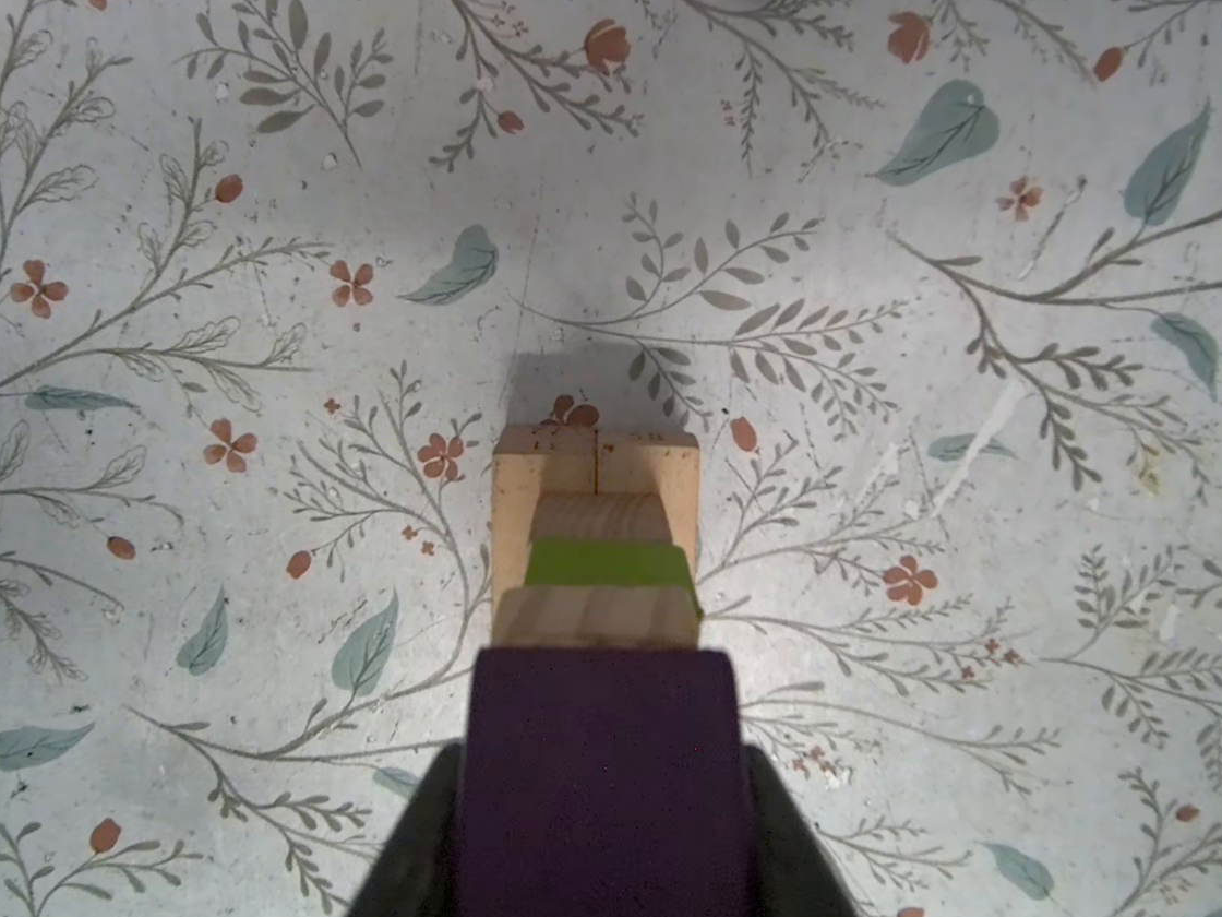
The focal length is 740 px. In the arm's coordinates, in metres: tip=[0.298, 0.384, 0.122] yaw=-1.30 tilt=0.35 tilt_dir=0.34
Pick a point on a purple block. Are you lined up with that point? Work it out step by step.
Purple block: pixel (602, 864)
Where the gripper would land: (597, 787)
Gap right in the picture: about 0.002 m
Gap up in the picture: about 0.006 m (as if seen from straight overhead; perspective puts the point's pixel below the landing spot)
Picture right, in the arm's axes = (cos(yaw), sin(yaw)) = (cos(-1.30), sin(-1.30)) = (0.267, -0.964)
Picture up, in the arm's axes = (-sin(yaw), cos(yaw)) = (0.964, 0.267)
Move = gap right * picture right + gap up * picture up = 0.002 * (0.267, -0.964) + 0.006 * (0.964, 0.267) = (0.006, 0.000) m
Target = tip + move = (0.298, 0.384) + (0.006, 0.000) = (0.304, 0.384) m
Distance to move = sqrt(0.006^2 + 0.000^2) = 0.006 m
Lined up (within 0.02 m)? 0.006 < 0.02, so yes
